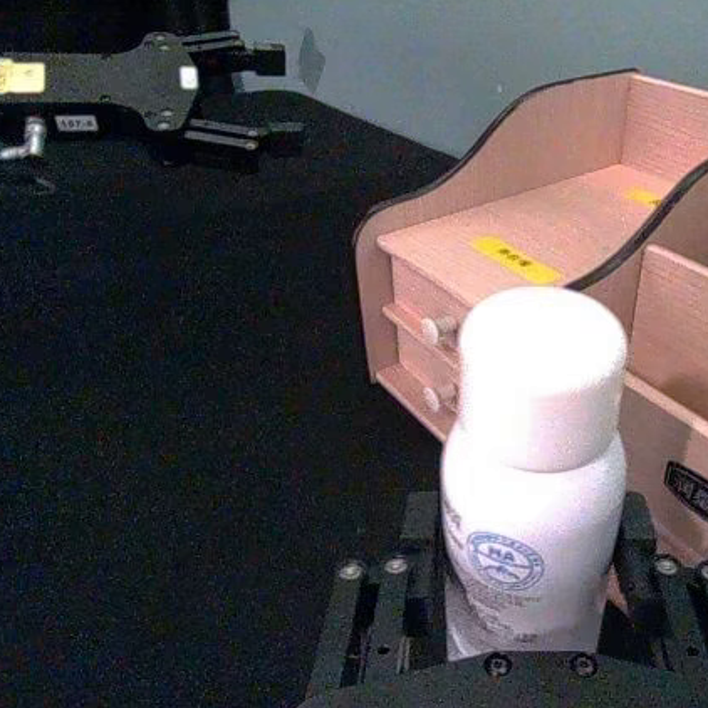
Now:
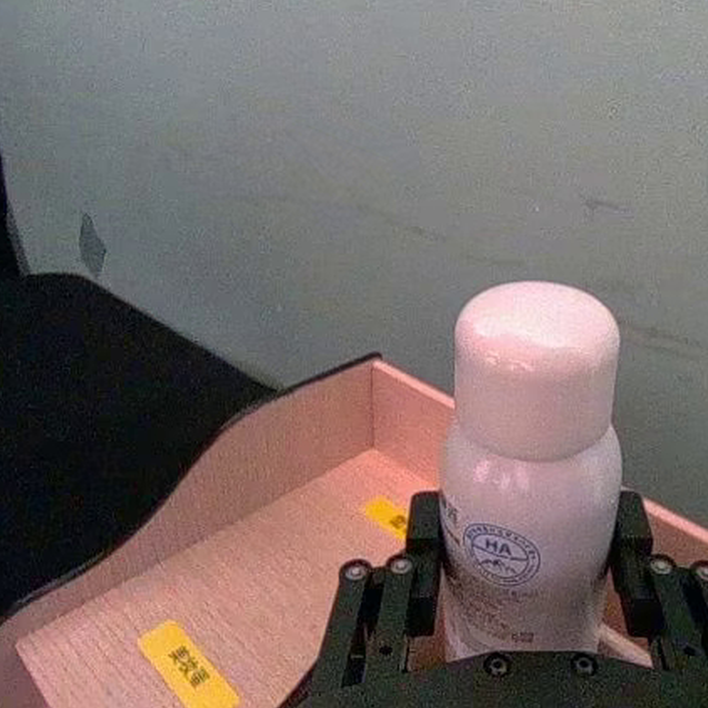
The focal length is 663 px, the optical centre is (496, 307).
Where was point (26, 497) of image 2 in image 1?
[301, 224]
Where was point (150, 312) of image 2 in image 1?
[362, 117]
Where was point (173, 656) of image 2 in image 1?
[500, 252]
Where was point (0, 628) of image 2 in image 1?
[370, 220]
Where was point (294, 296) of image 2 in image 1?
[516, 72]
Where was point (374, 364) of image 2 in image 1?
[633, 77]
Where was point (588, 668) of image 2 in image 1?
on the gripper
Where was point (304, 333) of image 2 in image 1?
hidden
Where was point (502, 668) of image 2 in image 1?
on the gripper
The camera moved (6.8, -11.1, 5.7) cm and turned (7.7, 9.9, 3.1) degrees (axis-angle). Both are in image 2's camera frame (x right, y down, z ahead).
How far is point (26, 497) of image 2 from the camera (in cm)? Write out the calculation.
Same point in image 1: (301, 224)
Lens distortion: small
Corrected for the turn = (301, 224) rotated by (-7.7, -9.9, -3.1) degrees = (168, 326)
Parallax in y = 326 - 497 = -171 px
Pixels from centre = 326 - 307 = 19 px
Depth = (focal length · move down - pixels from centre · move ahead) / parallax = (663 · (-11.1) - 19 · 5.7) / (-171) = (-7359.3 - 108.3) / (-171) = -7467.6 / (-171) = 43.7 cm
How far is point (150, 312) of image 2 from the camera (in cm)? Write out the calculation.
Same point in image 1: (362, 117)
Lens distortion: small
Corrected for the turn = (362, 117) rotated by (-7.7, -9.9, -3.1) degrees = (235, 214)
Parallax in y = 214 - 312 = -98 px
Pixels from centre = 214 - 307 = -93 px
Depth = (focal length · move down - pixels from centre · move ahead) / parallax = (663 · (-11.1) - (-93) · 5.7) / (-98) = (-7359.3 - (-530.1)) / (-98) = -6829.2 / (-98) = 69.7 cm
